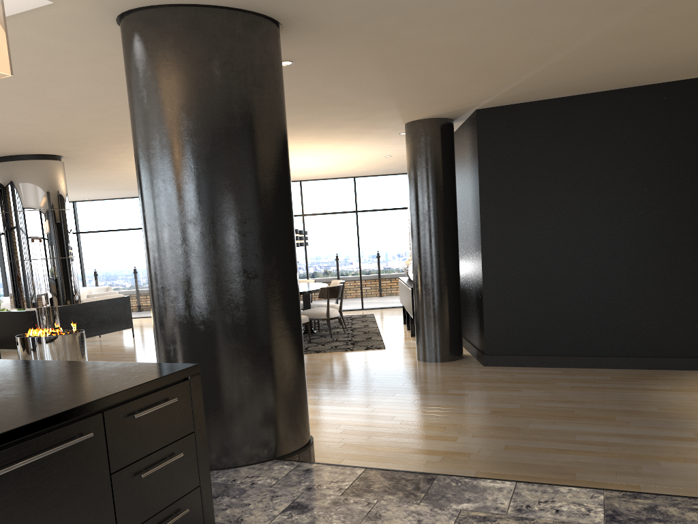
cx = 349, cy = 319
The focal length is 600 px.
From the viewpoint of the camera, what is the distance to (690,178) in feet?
18.5

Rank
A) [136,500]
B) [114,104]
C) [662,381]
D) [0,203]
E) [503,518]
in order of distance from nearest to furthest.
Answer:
[136,500] < [503,518] < [114,104] < [662,381] < [0,203]

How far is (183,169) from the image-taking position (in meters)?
3.22

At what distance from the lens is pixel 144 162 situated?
327cm

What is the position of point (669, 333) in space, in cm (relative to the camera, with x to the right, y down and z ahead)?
(314, 13, 589)

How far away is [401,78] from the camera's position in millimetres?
4877

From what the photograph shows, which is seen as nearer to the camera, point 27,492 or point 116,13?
point 27,492

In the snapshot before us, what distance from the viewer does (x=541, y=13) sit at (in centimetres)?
359

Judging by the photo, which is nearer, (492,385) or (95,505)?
(95,505)

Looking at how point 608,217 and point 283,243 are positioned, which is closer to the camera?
point 283,243

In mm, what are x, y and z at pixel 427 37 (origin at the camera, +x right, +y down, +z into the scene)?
(505, -1825, 3892)

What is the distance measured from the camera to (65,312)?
937 centimetres

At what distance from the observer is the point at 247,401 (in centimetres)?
344

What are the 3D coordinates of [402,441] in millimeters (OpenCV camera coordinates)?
(388, 885, 4367)

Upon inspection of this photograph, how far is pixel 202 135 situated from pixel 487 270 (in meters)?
4.00

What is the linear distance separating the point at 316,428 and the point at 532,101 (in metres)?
3.92

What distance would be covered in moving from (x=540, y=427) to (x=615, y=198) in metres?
2.71

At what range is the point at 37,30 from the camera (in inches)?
132

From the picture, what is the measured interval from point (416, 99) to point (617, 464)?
12.1 ft

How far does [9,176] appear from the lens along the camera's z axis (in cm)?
724

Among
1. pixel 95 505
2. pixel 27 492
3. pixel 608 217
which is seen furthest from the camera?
pixel 608 217

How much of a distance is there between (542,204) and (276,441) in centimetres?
403

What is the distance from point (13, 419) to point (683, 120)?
6.04 m
